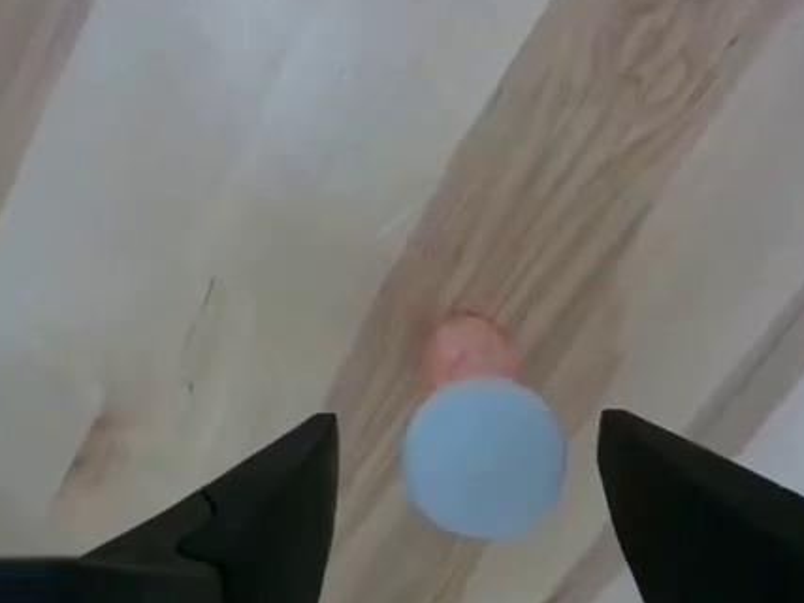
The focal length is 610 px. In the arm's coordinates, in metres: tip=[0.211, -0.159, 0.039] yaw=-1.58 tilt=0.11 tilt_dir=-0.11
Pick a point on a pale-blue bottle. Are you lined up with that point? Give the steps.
Pale-blue bottle: pixel (484, 456)
Spot straight below the gripper: (469, 440)
Error right in the image ≈ 0.001 m
Error up in the image ≈ 0.003 m
Image right, in the arm's axes = (cos(yaw), sin(yaw)) = (cos(-1.58), sin(-1.58)) = (-0.009, -1.000)
Image up, in the arm's axes = (-sin(yaw), cos(yaw)) = (1.000, -0.009)
Move = error right · image right + error up · image up = 0.001 · (-0.009, -1.000) + 0.003 · (1.000, -0.009) = (0.003, -0.001) m
Goal = tip + move = (0.211, -0.159) + (0.003, -0.001) = (0.214, -0.160) m
Length of the move = √(0.003² + (-0.001)²) = 0.003 m
Lined up (within 0.02 m)? 0.003 < 0.02, so yes
